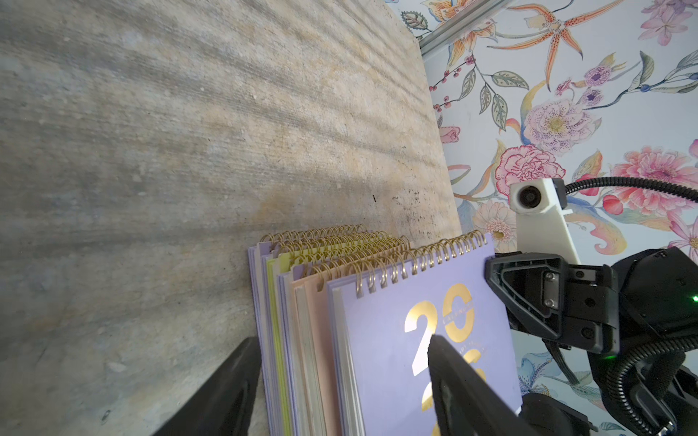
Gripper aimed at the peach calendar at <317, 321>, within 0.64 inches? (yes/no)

No

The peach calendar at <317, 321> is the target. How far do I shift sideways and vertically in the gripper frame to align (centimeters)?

In the gripper's own frame, pointing the fingers straight at the peach calendar at <317, 321> calls for a shift of 1.6 centimeters left and 2.8 centimeters down.

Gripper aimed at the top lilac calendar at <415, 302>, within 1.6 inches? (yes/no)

No

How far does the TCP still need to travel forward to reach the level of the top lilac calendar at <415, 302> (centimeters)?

Estimated 5.0 centimeters.

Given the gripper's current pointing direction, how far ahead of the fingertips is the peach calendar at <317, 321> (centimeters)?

Around 3.7 centimeters forward.

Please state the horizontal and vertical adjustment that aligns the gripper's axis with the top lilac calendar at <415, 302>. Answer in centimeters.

It's 4.4 centimeters right and 2.8 centimeters down in the gripper's frame.

